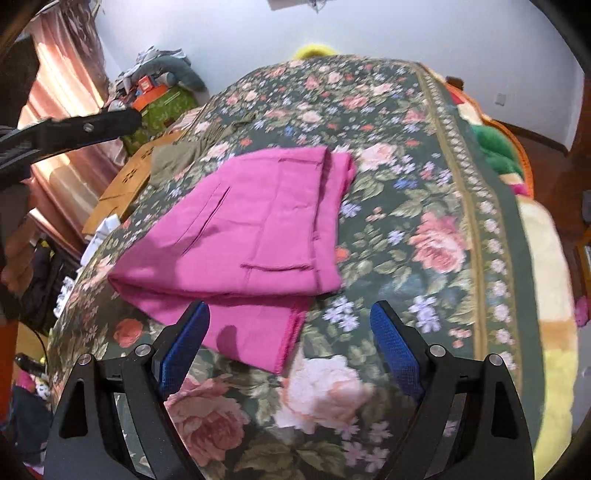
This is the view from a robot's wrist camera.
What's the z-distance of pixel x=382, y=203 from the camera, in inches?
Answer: 8.5 inches
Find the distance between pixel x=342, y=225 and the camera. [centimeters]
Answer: 22.2 centimeters
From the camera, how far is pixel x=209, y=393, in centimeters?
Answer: 10.2 centimeters
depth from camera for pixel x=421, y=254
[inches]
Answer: 6.2 inches
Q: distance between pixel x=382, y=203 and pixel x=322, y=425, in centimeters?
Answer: 20.2 centimeters
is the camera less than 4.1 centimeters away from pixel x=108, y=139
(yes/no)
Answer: No
